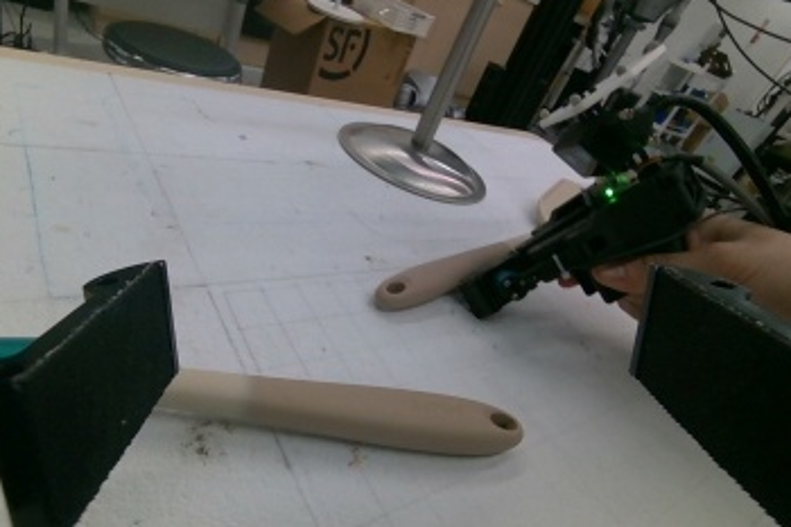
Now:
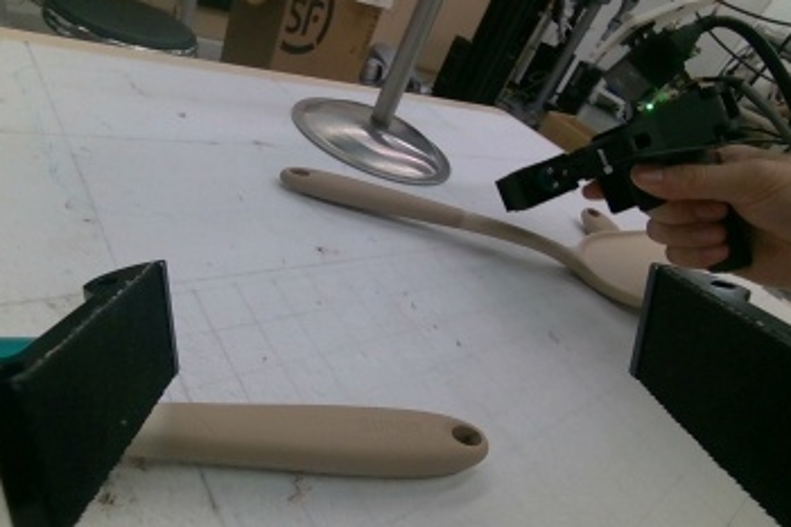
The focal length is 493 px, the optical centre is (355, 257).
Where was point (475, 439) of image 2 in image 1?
[511, 425]
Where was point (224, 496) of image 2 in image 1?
[295, 457]
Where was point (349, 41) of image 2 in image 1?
[384, 68]
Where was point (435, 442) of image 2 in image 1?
[474, 424]
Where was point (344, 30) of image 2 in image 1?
[380, 57]
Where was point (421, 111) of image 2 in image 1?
[457, 135]
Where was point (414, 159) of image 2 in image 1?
[451, 179]
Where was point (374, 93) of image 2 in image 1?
[411, 118]
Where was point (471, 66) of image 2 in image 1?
[505, 91]
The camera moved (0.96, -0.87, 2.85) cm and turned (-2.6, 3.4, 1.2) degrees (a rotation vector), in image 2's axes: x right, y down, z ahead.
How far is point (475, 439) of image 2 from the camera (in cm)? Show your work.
Same point in image 1: (511, 425)
Lens distortion: small
Corrected for the turn = (511, 425) rotated by (2.6, -3.4, -1.2) degrees = (481, 395)
Shift in y = 395 - 439 = -44 px
Pixels from centre = 395 - 257 = 138 px
Depth = (focal length * move down - pixels from centre * move ahead) / shift = (493 * (-0.87) - 138 * 2.85) / (-44) = (-428.91 - 393.3) / (-44) = -822.21 / (-44) = 18.7 cm
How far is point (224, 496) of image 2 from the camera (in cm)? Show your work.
Same point in image 1: (295, 457)
Lens distortion: small
Corrected for the turn = (295, 457) rotated by (2.6, -3.4, -1.2) degrees = (270, 434)
Shift in y = 434 - 496 = -62 px
Pixels from centre = 434 - 257 = 177 px
Depth = (focal length * move down - pixels from centre * move ahead) / shift = (493 * (-0.87) - 177 * 2.85) / (-62) = (-428.91 - 504.45) / (-62) = -933.36 / (-62) = 15.1 cm
